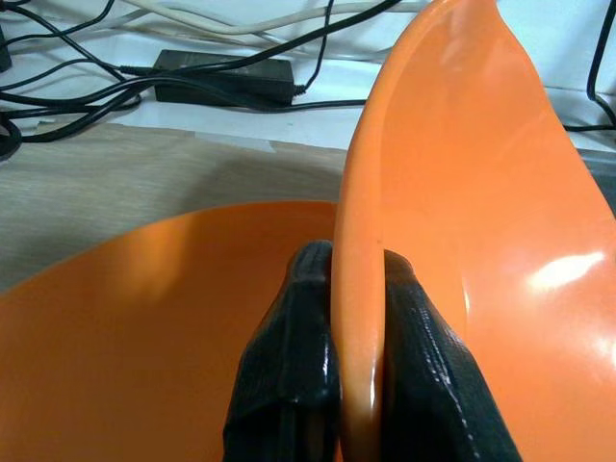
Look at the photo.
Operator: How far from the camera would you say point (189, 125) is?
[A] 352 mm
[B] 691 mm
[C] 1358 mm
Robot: A
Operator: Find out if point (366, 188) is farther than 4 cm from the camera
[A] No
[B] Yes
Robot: B
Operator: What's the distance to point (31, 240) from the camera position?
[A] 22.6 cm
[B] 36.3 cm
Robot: A
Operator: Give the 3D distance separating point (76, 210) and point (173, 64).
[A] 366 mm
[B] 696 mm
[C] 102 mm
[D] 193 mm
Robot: D
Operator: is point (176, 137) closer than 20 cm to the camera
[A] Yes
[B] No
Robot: B
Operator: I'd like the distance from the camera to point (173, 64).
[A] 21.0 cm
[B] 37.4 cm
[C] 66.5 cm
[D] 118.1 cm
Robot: B
